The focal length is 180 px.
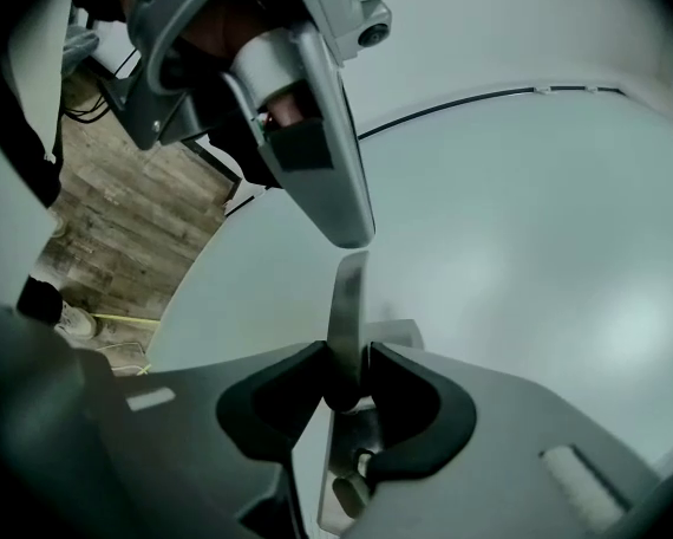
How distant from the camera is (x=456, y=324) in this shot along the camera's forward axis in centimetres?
25.7

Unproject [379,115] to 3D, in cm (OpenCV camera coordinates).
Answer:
(14.7, -55.6, 50.2)

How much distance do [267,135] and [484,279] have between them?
0.35 m

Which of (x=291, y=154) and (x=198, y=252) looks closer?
(x=291, y=154)

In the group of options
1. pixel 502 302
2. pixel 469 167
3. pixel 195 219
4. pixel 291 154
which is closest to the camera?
pixel 291 154

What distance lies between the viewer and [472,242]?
285 millimetres

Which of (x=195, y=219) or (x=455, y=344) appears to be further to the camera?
(x=195, y=219)

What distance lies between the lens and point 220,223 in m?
0.95

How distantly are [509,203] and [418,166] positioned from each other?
241mm

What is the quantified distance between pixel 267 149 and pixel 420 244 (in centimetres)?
34.1

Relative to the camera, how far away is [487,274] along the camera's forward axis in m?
0.25

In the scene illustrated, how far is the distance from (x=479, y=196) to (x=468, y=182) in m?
0.05

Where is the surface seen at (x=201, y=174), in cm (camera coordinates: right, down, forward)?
(-80.6, -54.2, 83.6)

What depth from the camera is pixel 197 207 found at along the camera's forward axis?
829mm

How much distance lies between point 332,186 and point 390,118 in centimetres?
65.5

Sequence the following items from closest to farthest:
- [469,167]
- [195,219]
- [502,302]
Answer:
[502,302]
[469,167]
[195,219]

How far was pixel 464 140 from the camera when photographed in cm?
34.3

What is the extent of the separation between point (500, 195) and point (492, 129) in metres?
0.25

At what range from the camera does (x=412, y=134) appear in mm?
435

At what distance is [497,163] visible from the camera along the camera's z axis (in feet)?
0.94

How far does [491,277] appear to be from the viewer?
24.9 cm

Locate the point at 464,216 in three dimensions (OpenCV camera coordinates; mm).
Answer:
(263, -107, 305)

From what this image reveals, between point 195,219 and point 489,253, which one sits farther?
point 195,219
